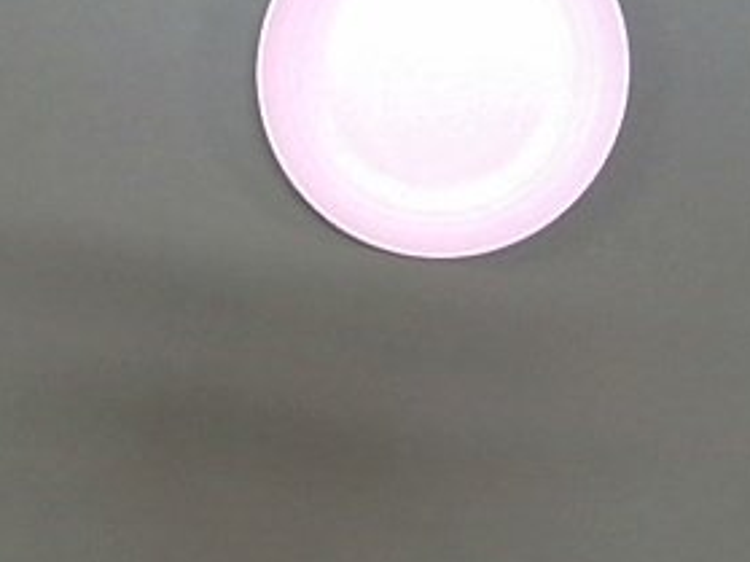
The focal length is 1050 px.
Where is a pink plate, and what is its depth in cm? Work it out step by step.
Location: (444, 38)
Edge pixels: (259, 69), (627, 69)
Size in the image = 627 - 259 = 368 px
Physical size: about 19.6 cm
Distance from the camera = focal length * physical size / size in the image = 1050 * 19.6 / 368 = 55.9 cm
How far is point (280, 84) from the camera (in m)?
0.562
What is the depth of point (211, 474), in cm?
61.0
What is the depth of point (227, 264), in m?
0.592
